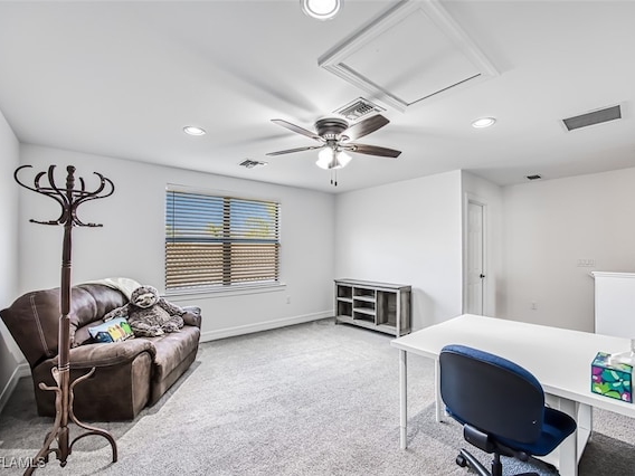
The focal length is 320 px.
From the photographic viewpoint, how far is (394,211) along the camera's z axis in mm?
5079

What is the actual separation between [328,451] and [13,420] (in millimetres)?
2340

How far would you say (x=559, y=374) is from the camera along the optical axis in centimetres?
150

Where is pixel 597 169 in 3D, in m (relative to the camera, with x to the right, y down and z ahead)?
(3.66, -0.89, 4.02)

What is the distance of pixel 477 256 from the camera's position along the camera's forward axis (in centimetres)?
472

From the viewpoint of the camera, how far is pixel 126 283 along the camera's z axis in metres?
3.59

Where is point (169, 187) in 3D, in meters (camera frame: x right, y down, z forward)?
(-1.95, -0.67, 4.23)

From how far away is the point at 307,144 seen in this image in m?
3.13

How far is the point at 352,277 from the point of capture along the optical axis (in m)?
5.74

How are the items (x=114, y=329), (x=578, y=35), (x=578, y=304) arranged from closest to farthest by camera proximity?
(x=578, y=35)
(x=114, y=329)
(x=578, y=304)

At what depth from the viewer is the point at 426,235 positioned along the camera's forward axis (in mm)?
4619

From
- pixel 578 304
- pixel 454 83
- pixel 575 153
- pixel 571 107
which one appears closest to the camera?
pixel 454 83

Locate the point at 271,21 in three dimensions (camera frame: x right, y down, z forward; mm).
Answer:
(-208, -979, 1438)

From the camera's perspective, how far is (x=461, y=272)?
164 inches

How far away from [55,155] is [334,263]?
14.3ft

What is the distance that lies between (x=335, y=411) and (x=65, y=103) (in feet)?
10.1

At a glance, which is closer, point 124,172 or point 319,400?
point 319,400

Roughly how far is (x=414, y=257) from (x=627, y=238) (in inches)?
105

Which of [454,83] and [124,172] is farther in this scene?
[124,172]

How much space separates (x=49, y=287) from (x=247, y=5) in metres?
3.63

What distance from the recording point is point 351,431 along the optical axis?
2243 millimetres

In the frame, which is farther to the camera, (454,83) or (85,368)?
(85,368)

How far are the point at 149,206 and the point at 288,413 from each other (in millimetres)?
3046
